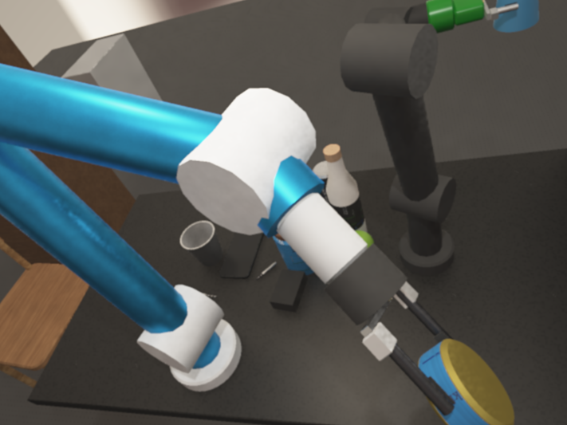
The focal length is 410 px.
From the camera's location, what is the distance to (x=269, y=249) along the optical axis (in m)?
0.93

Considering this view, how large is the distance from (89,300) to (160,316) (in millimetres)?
444

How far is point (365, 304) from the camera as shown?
0.36 meters

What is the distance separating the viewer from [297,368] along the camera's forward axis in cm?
71.6

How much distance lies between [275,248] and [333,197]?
0.697 ft

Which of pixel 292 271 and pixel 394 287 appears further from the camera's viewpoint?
pixel 292 271

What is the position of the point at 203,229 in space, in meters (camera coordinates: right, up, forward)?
(-0.182, -0.038, 0.947)

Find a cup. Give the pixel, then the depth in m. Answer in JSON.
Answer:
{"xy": [199, 237], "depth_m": 0.957}

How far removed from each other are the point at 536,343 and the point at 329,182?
424 millimetres

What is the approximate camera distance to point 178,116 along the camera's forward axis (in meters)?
0.40

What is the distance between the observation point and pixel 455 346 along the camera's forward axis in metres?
0.37

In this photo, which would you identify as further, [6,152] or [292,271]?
[292,271]

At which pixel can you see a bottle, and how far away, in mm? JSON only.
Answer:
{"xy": [343, 190], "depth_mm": 767}

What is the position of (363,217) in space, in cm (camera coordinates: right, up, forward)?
(16.2, -1.0, 83.9)

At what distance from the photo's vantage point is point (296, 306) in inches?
31.23

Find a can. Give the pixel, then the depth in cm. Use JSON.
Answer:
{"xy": [469, 392], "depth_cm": 32.8}

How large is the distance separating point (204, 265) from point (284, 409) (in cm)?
38.4

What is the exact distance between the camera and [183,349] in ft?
2.13

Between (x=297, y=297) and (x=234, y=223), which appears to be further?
(x=297, y=297)

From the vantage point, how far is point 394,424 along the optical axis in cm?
61.3
